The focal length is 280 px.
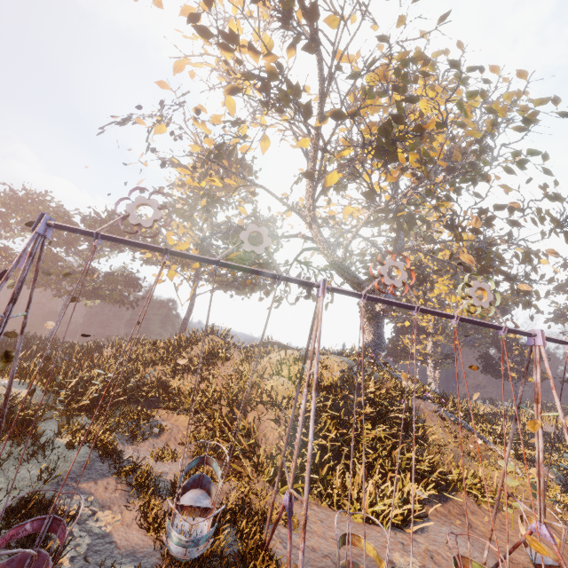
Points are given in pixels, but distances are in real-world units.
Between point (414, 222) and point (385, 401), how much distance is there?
13100 millimetres

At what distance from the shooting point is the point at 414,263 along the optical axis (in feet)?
107

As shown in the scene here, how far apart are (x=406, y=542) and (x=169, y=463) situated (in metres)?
8.05

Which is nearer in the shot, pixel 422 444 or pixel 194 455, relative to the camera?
pixel 194 455

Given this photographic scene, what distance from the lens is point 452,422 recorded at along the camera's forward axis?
14.8 m

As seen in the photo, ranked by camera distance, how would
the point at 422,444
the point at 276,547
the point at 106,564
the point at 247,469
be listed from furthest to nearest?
the point at 422,444 > the point at 247,469 > the point at 276,547 > the point at 106,564

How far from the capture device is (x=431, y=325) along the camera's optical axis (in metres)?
46.5

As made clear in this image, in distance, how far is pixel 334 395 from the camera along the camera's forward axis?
513 inches

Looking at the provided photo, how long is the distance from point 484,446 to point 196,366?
16591mm

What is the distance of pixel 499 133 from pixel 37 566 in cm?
2237

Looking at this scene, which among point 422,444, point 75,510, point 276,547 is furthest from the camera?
point 422,444

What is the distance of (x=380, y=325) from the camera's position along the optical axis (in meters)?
23.5

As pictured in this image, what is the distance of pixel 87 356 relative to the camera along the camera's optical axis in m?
19.0

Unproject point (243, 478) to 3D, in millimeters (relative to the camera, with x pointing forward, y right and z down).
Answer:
(9586, -1363, 6575)

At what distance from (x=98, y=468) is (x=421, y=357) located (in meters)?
46.2

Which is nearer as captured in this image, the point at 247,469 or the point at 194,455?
the point at 247,469

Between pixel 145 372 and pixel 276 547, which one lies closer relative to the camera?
pixel 276 547

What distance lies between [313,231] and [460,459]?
14.4 m

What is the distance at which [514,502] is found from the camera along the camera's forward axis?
1014 cm

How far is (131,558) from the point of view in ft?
19.3

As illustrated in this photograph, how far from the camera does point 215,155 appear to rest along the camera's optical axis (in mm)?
14766

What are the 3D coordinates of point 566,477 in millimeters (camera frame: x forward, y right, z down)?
(17281, 17200, 11746)

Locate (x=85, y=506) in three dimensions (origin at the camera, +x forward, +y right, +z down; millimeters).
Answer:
(7207, -5034, 5642)
